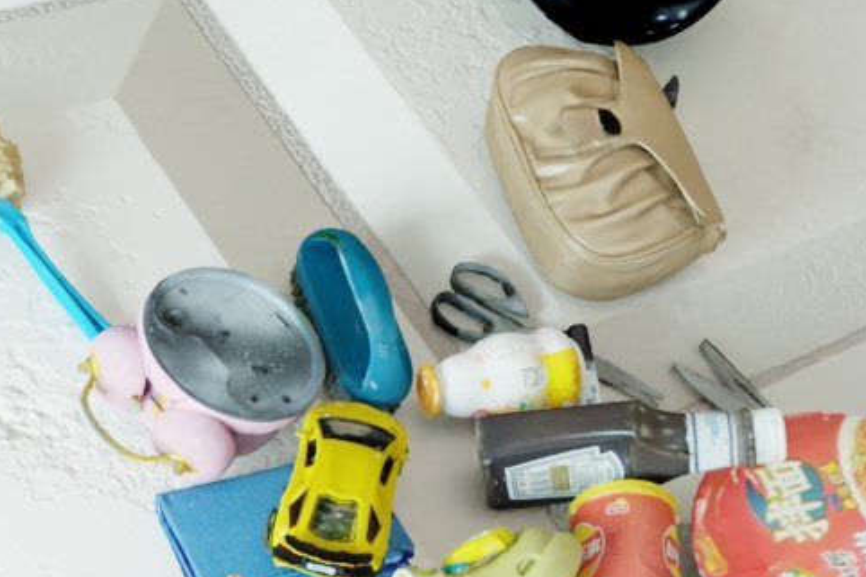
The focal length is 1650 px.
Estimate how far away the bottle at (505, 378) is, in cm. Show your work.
Edge pixels: (414, 386), (593, 362)
True size across the line of sight ≈ 12.0 cm
Size in the image = sqrt((593 - 414)^2 + (386 - 362)^2) = 181 px
Distance from the camera = focal length * true size / size in the image = 1650 * 12.0 / 181 = 109.4 cm
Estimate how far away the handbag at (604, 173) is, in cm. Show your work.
Edge pixels: (542, 45), (633, 294)
True size across the line of sight ≈ 19.6 cm
Size in the image = sqrt((633 - 542)^2 + (294 - 45)^2) = 265 px
Distance from the camera = focal length * true size / size in the image = 1650 * 19.6 / 265 = 122.0 cm
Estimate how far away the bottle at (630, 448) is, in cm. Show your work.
Edge pixels: (479, 463), (784, 432)
True size across the line of sight ≈ 19.7 cm
Size in the image = sqrt((784 - 479)^2 + (463 - 432)^2) = 307 px
Distance from the camera = focal length * true size / size in the image = 1650 * 19.7 / 307 = 105.9 cm
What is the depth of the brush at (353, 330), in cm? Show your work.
Edge pixels: (319, 229), (386, 411)
True size across the line of sight ≈ 12.7 cm
Size in the image = sqrt((386 - 319)^2 + (411 - 229)^2) = 194 px
Distance from the camera = focal length * true size / size in the image = 1650 * 12.7 / 194 = 108.0 cm
